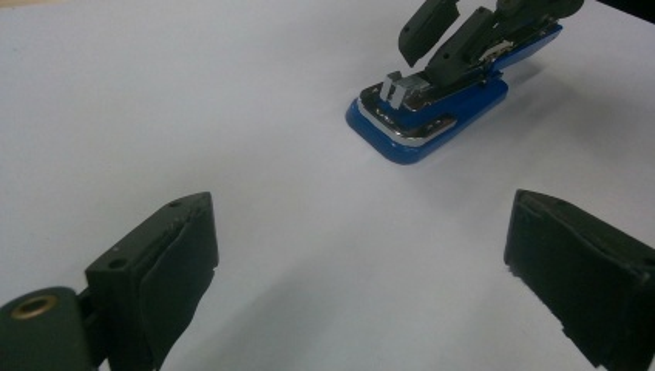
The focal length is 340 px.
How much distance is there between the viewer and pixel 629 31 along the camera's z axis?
15.57 inches

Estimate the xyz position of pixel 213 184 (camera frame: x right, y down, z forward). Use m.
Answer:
(-0.059, -0.001, 0.173)

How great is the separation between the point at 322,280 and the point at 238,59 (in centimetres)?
17.6

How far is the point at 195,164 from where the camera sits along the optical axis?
0.588ft

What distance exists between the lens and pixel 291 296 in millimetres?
143

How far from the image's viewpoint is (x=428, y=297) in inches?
5.97

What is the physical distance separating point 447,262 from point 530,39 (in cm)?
21.0

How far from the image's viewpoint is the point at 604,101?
28.7 centimetres

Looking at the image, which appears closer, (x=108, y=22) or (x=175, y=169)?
(x=175, y=169)

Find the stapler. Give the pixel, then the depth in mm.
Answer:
(433,116), 209 mm

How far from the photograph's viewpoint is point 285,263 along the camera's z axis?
0.497 feet

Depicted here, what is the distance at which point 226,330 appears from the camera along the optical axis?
5.15 inches

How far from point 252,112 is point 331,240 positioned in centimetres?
10.0

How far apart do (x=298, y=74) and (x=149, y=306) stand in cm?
20.9

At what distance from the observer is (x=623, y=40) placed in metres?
0.38

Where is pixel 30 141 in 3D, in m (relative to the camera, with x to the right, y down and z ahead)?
(-0.155, -0.023, 0.173)

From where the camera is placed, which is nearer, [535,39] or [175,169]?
[175,169]

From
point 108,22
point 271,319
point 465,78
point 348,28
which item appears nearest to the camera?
point 271,319
